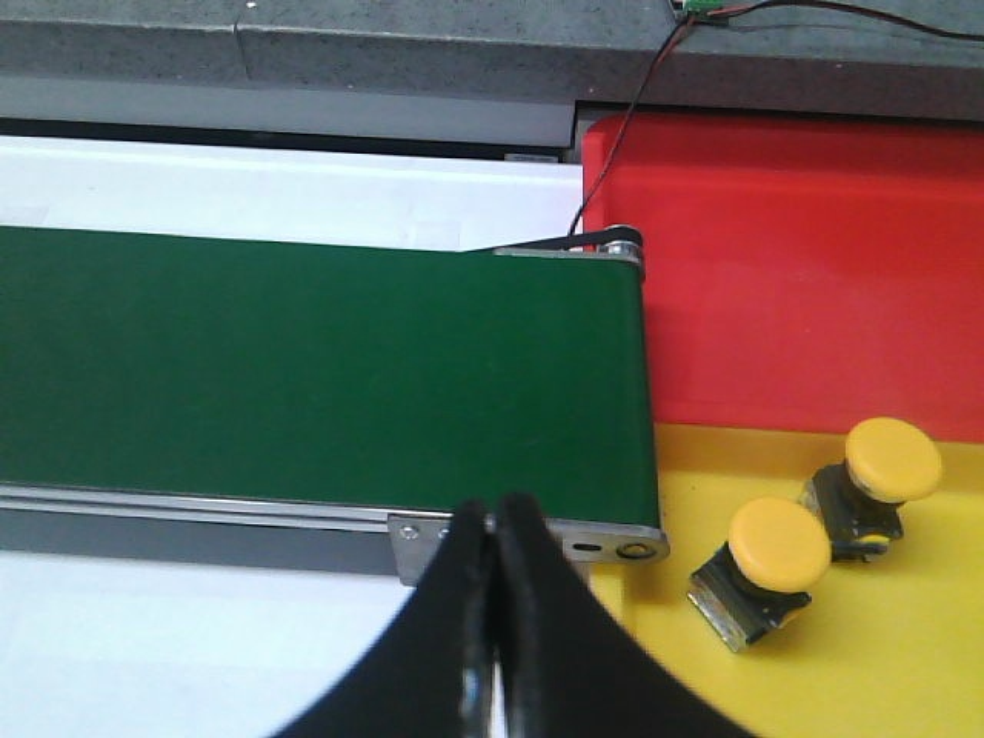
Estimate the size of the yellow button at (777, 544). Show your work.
True size: about 3.8 cm
Endpoints: (746, 576), (810, 512)
Apparent size = sqrt((810 - 746)^2 + (576 - 512)^2) = 91 px
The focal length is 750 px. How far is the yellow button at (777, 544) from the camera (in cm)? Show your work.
Distance = focal length * true size / apparent size = 750 * 3.8 / 91 = 31.3 cm
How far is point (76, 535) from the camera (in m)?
0.358
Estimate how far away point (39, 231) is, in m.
0.409
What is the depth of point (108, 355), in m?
0.358
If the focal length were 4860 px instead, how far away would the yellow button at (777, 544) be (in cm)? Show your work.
Distance = focal length * true size / apparent size = 4860 * 3.8 / 91 = 202.9 cm
